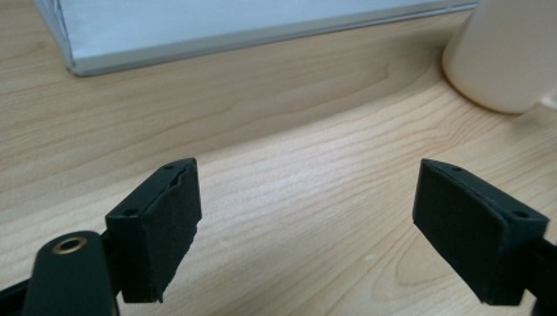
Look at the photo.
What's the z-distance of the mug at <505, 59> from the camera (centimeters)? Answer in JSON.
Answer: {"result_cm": 18.8}
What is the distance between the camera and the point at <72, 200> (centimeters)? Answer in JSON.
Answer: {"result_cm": 13.1}
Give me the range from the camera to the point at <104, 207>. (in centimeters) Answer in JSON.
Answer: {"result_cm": 13.1}
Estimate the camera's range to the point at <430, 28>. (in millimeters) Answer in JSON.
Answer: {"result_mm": 274}
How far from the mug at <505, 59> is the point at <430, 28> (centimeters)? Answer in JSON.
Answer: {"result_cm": 10.4}
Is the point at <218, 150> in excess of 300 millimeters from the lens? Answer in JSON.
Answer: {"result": false}
